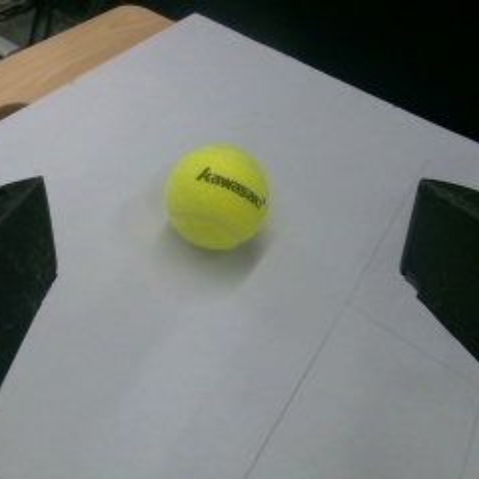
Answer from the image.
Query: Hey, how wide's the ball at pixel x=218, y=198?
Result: 6.4 cm
